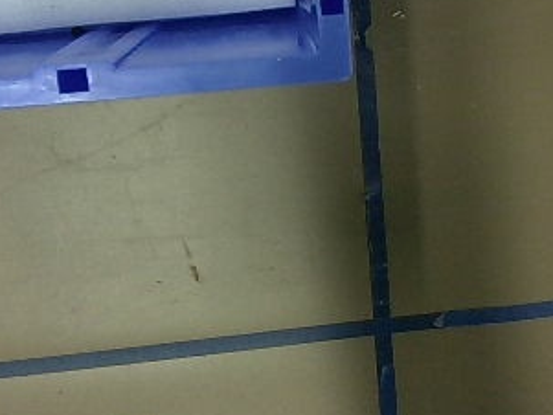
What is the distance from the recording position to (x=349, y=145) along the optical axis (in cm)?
45.2

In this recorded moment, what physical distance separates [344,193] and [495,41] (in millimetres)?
114

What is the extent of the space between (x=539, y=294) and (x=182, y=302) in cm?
20.0

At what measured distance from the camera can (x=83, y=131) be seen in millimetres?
449

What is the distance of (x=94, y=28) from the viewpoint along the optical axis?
1.316 feet

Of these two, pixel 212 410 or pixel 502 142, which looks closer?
pixel 502 142

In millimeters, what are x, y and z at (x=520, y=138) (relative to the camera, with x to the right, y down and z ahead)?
(132, -37, 452)

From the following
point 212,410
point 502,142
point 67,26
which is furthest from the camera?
point 212,410

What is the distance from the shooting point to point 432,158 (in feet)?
1.492

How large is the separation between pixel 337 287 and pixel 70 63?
22.4 centimetres

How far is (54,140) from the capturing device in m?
0.451

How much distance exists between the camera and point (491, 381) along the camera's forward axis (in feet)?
1.623

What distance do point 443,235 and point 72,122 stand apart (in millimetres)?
208

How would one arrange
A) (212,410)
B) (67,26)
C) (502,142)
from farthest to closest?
(212,410), (502,142), (67,26)

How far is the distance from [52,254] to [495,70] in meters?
0.256

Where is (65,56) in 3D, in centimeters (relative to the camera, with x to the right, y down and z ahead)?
(-8.0, -5.8, 32.8)

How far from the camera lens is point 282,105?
44.6cm

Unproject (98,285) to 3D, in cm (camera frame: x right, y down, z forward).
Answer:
(-9.6, 4.2, 47.5)

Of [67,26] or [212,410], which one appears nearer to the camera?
[67,26]

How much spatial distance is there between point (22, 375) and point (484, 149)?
28.2 cm

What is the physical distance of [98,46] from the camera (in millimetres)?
349

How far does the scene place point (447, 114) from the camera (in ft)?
1.468
